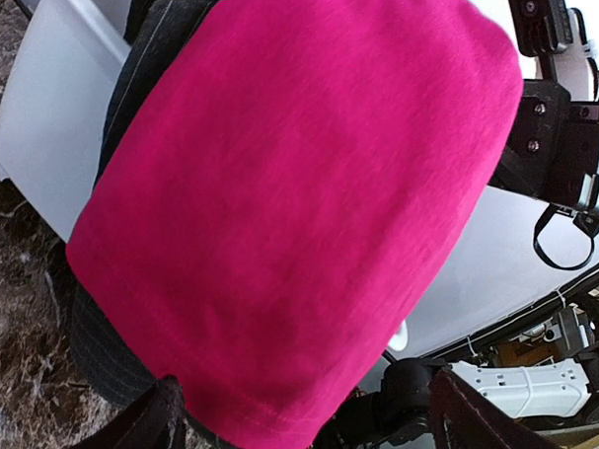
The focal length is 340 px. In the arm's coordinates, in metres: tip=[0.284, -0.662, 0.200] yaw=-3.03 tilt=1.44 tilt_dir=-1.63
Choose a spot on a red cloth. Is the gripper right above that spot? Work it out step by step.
Red cloth: pixel (290, 187)
Where the gripper would land: (280, 401)
Offset right in the picture ~ -0.041 m (measured in the arm's xy plane; from this camera angle, the point appears right of the landing spot)
Offset up in the picture ~ 0.036 m
Picture right, in the arm's axes = (cos(yaw), sin(yaw)) = (cos(-3.03), sin(-3.03)) = (-0.994, -0.111)
Picture up, in the arm's axes = (-sin(yaw), cos(yaw)) = (0.111, -0.994)
Move = offset right * picture right + offset up * picture up = -0.041 * (-0.994, -0.111) + 0.036 * (0.111, -0.994) = (0.045, -0.031) m
New position = tip + move = (0.284, -0.662) + (0.045, -0.031) = (0.329, -0.693) m
Length of the move = sqrt(0.045**2 + (-0.031)**2) = 0.055 m
Lined up (within 0.02 m)? 0.055 >= 0.02, so no
